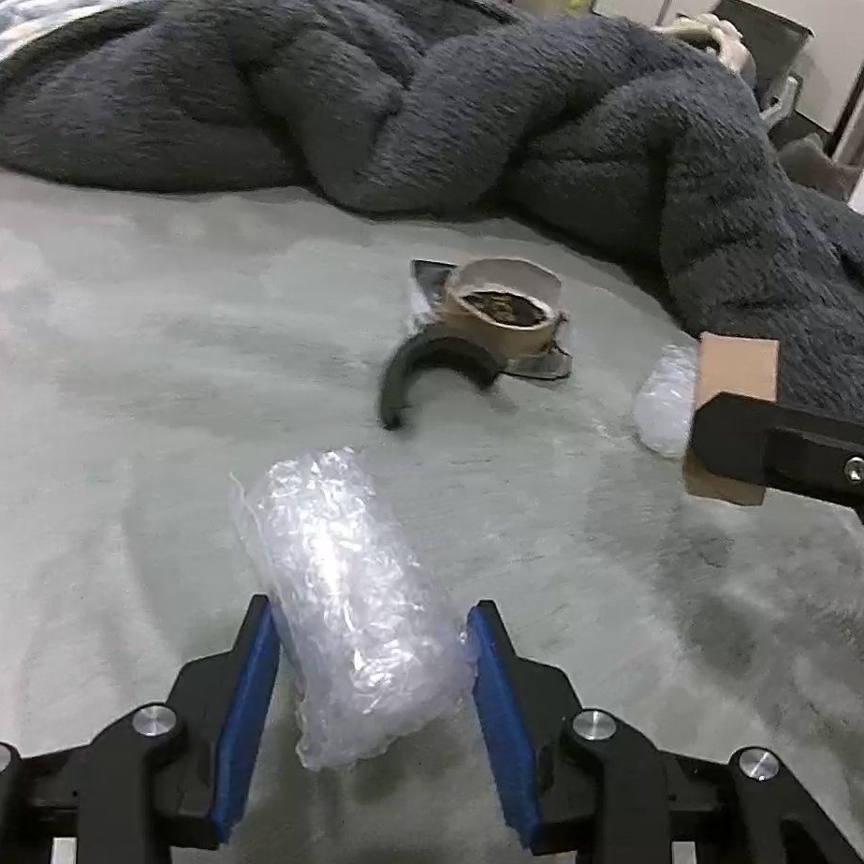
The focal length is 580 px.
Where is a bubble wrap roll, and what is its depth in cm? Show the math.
Pixel: (354, 597)
Edge pixels: (279, 622), (431, 583)
Apparent size = sqrt((431 - 279)^2 + (622 - 583)^2) = 157 px
Actual size ≈ 3.0 cm
Depth = focal length * actual size / apparent size = 580 * 3.0 / 157 = 11.1 cm
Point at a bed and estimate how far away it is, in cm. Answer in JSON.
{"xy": [78, 410], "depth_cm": 18.7}
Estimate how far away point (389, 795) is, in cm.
12.4
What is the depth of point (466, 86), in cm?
27.5
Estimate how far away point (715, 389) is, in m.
0.117
